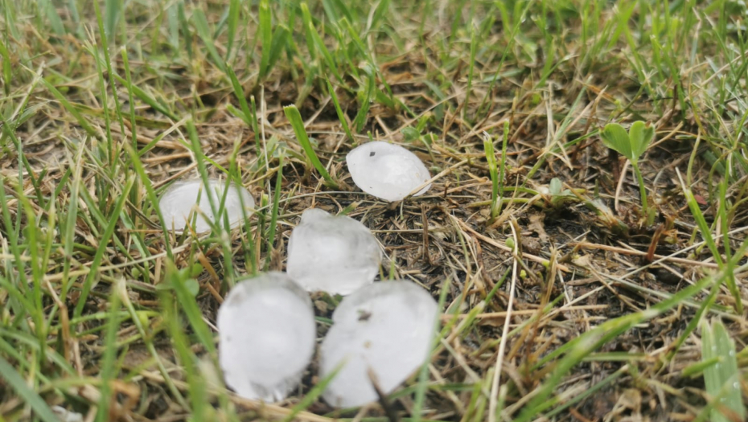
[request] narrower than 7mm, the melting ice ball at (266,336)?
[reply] No
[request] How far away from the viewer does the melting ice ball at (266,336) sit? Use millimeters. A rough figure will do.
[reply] 124mm
